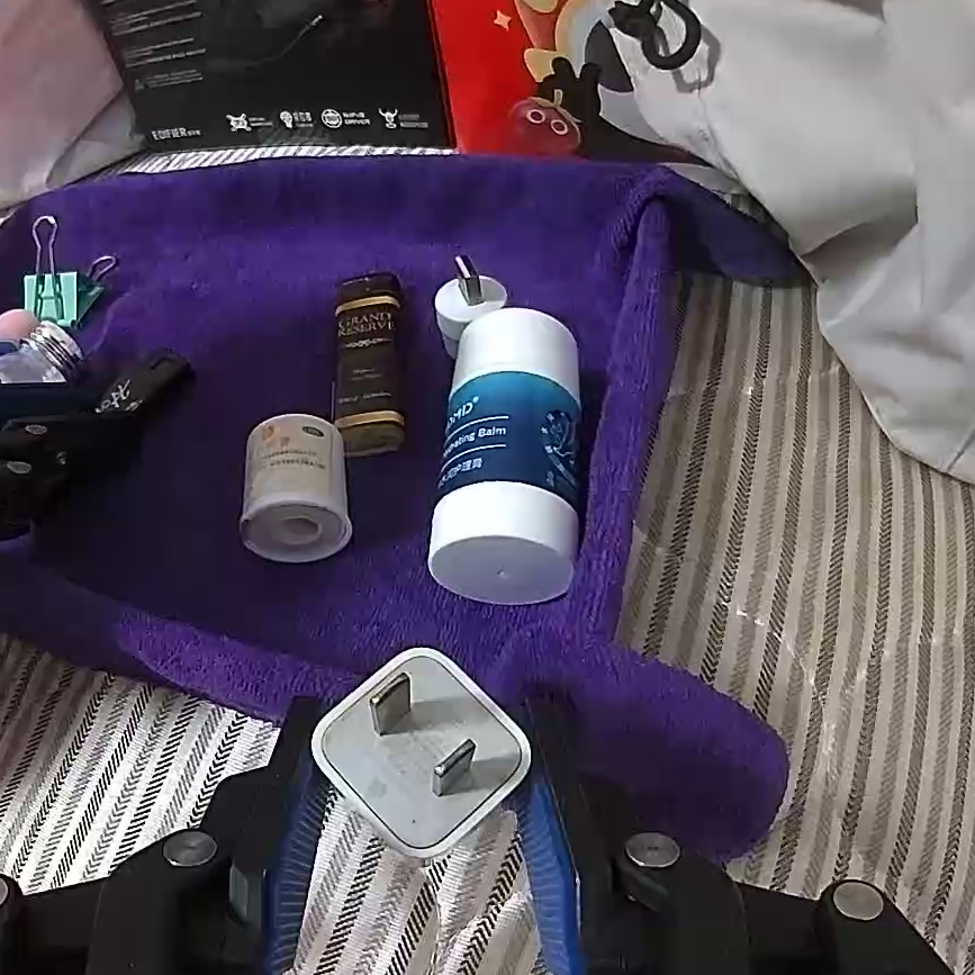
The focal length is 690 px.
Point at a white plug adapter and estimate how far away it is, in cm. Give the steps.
Location: (425, 750)
Opposite edges: (359, 814), (481, 692)
Span in the image = √((481 − 359)² + (814 − 692)²) = 173 px
Real span ≈ 2.5 cm
Distance from the camera = focal length × real span / span in the image = 690 × 2.5 / 173 = 10.0 cm
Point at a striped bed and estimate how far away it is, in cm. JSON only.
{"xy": [914, 733], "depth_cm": 14.2}
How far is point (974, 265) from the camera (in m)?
0.118
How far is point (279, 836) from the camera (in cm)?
7.9
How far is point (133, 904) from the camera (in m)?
0.063
